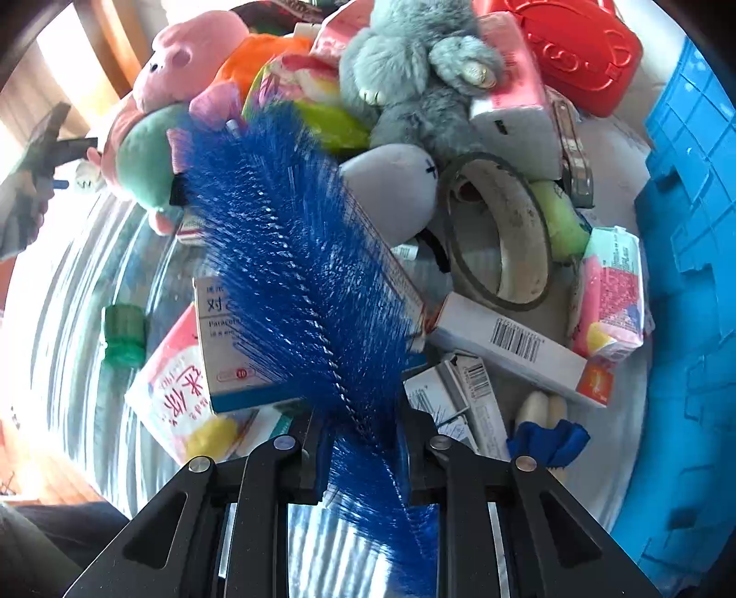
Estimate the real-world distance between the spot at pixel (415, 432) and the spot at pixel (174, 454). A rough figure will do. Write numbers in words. Five inches.
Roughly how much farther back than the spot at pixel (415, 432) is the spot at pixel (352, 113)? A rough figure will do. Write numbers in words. Two inches.
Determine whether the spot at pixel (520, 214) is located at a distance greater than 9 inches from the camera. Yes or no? No.
